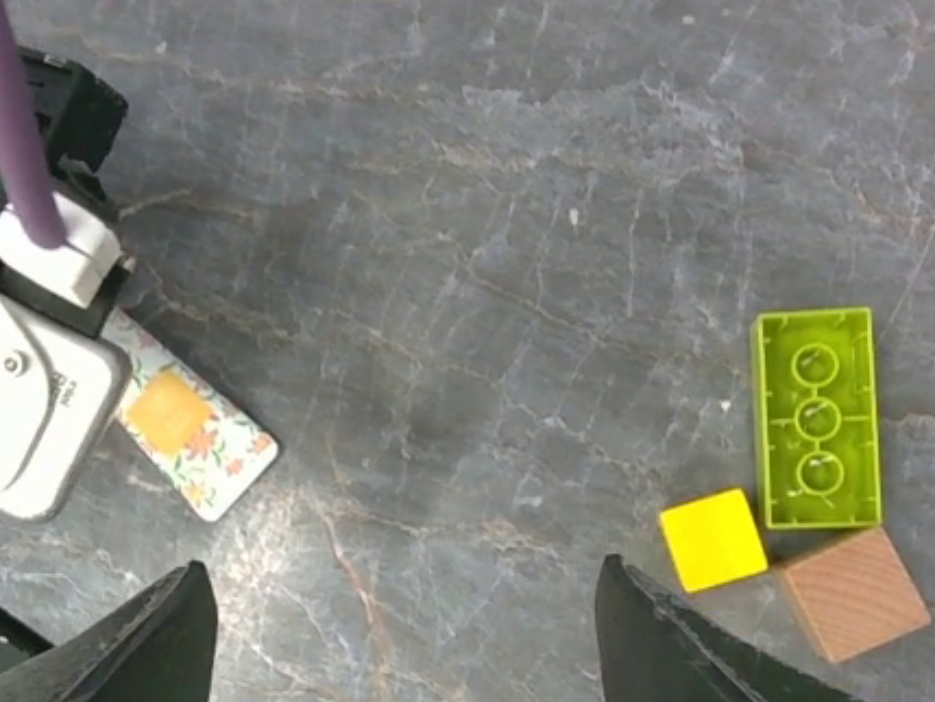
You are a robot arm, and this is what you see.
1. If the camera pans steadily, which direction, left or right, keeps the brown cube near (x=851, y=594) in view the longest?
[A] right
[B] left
A
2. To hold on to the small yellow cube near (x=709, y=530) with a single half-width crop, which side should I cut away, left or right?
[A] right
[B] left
B
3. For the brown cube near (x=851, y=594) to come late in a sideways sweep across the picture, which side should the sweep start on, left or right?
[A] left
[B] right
A
